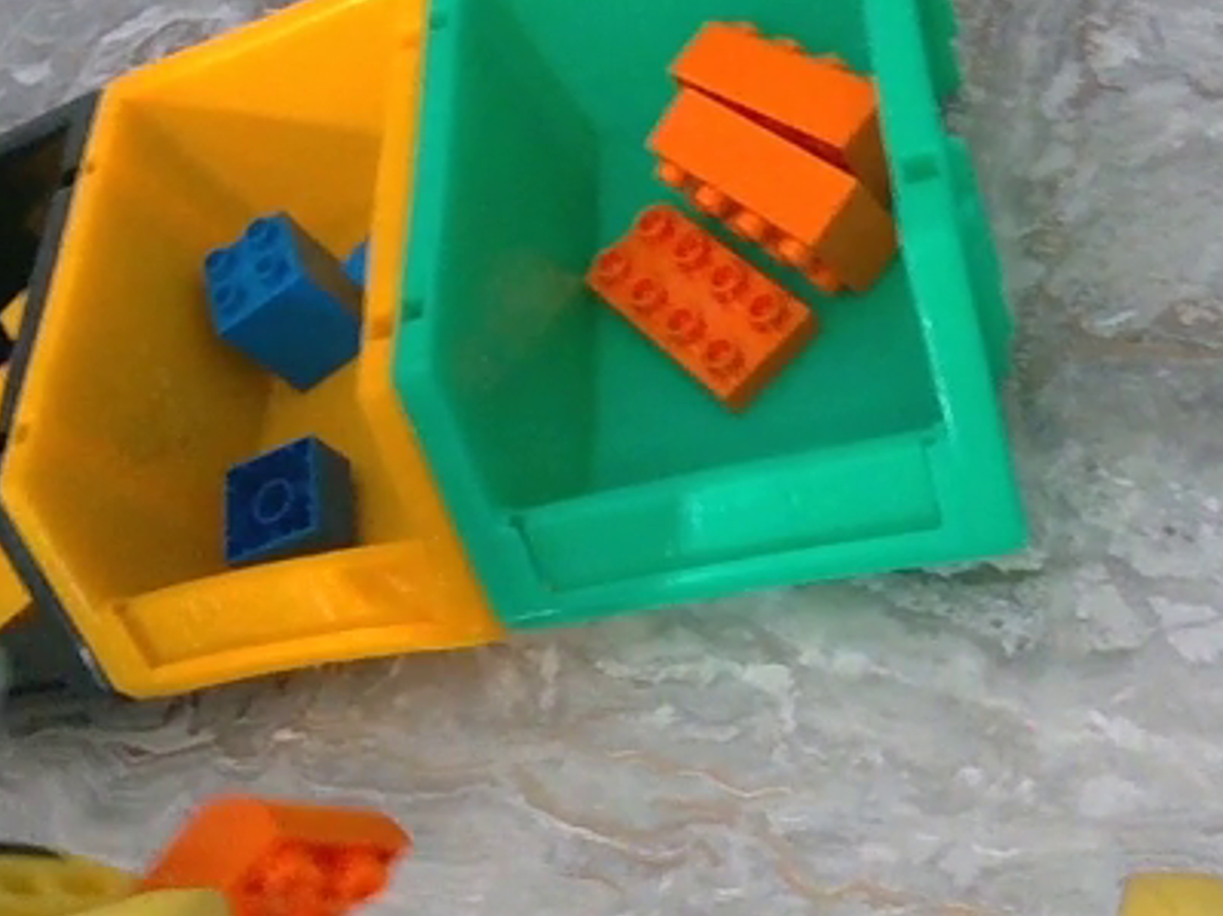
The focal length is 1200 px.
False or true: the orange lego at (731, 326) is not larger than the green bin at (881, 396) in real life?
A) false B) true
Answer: B
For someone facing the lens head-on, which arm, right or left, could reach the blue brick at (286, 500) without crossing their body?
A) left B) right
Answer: B
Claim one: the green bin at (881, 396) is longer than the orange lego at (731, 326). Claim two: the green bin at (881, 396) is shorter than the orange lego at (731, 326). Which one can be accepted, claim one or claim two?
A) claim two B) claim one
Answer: B
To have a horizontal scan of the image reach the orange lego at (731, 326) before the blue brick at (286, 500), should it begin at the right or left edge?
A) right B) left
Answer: A
